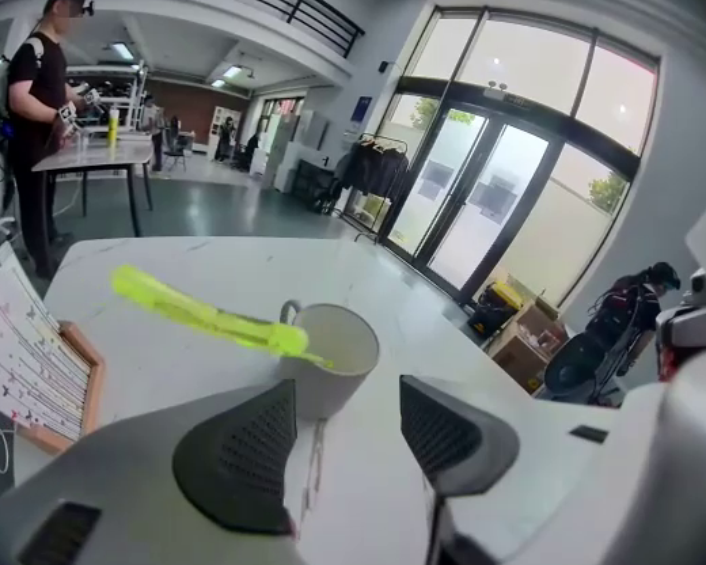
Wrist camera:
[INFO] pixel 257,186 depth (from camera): 3.67 meters
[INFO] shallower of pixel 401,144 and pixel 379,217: Pixel 401,144
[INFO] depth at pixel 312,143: 3.52 meters
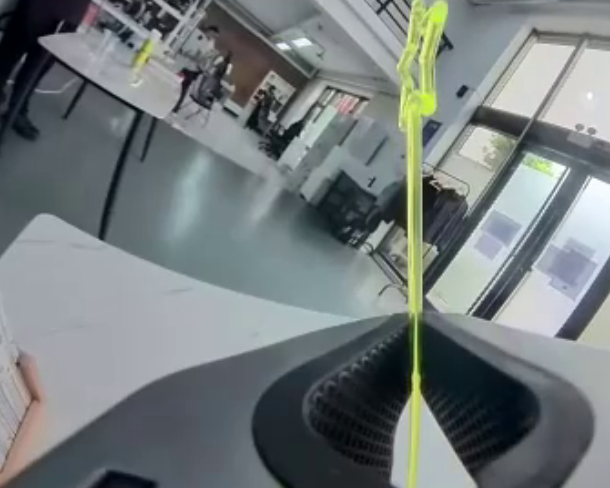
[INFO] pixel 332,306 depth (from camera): 2.32 meters
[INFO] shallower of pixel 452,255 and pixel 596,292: Pixel 596,292
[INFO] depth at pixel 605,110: 1.56 meters
